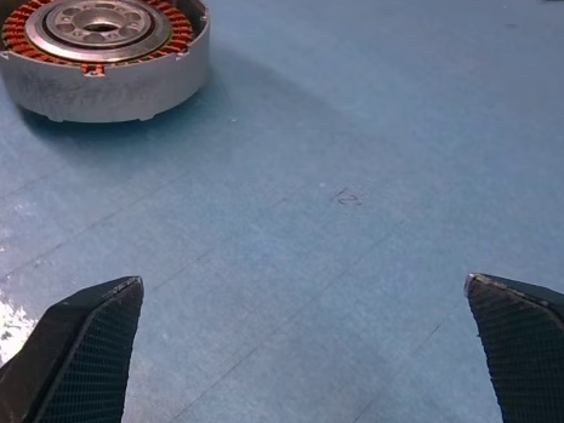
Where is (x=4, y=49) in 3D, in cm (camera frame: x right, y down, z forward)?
(-12.1, -7.1, 20.4)

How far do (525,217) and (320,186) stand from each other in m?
0.09

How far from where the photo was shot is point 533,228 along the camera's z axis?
208 mm

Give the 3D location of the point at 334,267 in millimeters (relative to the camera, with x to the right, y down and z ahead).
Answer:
(19, 21, 177)

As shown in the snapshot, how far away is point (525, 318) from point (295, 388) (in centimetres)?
7.9

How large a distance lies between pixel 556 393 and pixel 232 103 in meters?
0.19

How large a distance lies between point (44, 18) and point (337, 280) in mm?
175

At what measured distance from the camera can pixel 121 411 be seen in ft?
0.28

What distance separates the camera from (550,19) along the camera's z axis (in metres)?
0.37

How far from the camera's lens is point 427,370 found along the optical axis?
154mm

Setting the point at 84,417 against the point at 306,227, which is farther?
the point at 306,227

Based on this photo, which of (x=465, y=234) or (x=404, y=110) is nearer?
(x=465, y=234)

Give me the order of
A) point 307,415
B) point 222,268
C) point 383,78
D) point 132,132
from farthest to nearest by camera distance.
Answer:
point 383,78 → point 132,132 → point 222,268 → point 307,415

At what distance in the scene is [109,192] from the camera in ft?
0.61

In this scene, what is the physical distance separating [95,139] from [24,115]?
36mm

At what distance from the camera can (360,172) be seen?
0.705 feet

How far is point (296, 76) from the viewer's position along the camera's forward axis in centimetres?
25.9

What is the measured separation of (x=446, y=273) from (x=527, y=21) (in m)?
0.27

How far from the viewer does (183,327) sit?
15.1 cm

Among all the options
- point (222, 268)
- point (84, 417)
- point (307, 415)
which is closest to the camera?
point (84, 417)

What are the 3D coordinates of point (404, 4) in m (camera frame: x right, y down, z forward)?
(0.085, -0.145, 0.348)

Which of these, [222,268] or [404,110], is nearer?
[222,268]

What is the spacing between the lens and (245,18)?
298 millimetres
